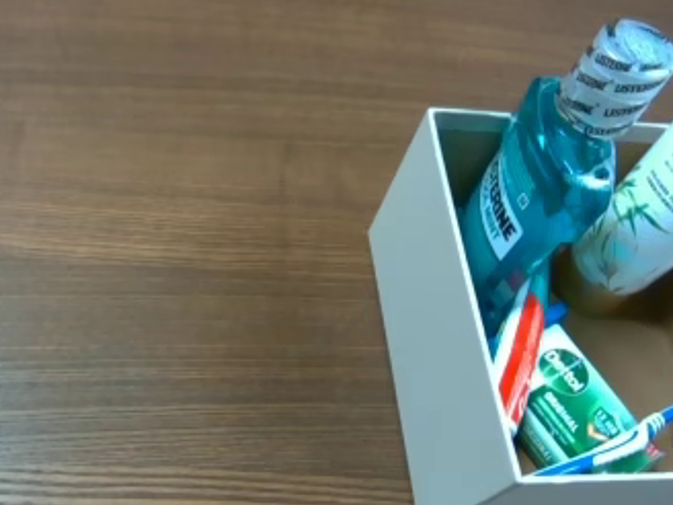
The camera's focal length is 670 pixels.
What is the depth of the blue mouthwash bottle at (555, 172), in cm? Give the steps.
Real span ≈ 5.4 cm
Endpoints: (503, 143), (609, 202)
Span in pixels = sqrt((609 - 503)^2 + (202 - 143)^2) = 121 px
Distance = focal length * real span / span in pixels = 670 * 5.4 / 121 = 29.9 cm
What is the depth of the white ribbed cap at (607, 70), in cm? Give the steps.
Real span ≈ 3.1 cm
Endpoints: (585, 53), (650, 104)
Span in pixels = sqrt((650 - 585)^2 + (104 - 53)^2) = 83 px
Distance = focal length * real span / span in pixels = 670 * 3.1 / 83 = 25.0 cm
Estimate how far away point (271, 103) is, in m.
0.448
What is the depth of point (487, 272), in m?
0.331
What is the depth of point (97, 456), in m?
0.323
